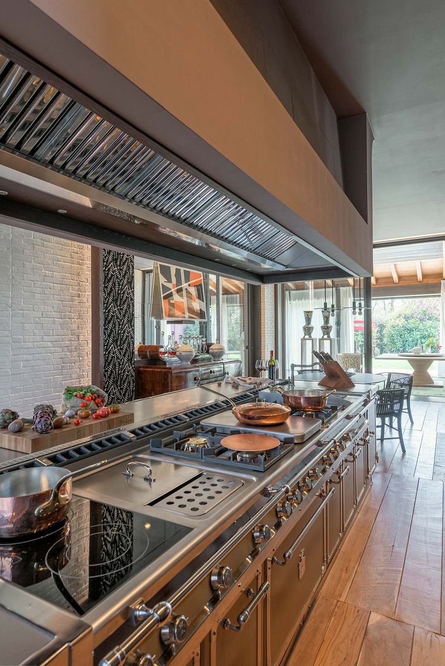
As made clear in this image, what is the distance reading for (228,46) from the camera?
129 cm

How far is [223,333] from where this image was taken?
774 cm

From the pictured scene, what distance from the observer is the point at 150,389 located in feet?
17.8

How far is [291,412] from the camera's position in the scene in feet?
7.88

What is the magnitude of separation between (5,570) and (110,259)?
439cm

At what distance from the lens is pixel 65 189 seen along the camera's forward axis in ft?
4.32

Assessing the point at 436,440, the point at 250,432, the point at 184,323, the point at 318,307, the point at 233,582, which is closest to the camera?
the point at 233,582

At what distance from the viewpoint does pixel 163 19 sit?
98 cm

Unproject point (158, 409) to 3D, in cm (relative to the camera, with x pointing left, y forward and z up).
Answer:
(39, 235, -46)

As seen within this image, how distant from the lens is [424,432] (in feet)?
18.6

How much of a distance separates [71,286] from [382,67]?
159 inches

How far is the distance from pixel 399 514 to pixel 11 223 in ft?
11.0

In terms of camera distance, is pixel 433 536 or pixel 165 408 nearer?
pixel 165 408

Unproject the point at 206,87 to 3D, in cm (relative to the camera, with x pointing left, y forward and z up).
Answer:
(5, 116, 72)

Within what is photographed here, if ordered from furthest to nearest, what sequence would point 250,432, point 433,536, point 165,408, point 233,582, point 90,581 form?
point 433,536 → point 165,408 → point 250,432 → point 233,582 → point 90,581

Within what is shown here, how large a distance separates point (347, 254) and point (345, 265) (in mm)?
351

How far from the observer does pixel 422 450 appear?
15.9 ft

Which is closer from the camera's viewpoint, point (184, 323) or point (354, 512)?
point (354, 512)

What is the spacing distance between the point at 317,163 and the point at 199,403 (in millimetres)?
1605

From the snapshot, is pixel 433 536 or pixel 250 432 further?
pixel 433 536

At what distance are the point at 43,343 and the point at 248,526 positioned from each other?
13.6 feet

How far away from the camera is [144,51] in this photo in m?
0.91

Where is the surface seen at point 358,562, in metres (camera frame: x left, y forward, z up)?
(-0.86, 2.49, -1.46)
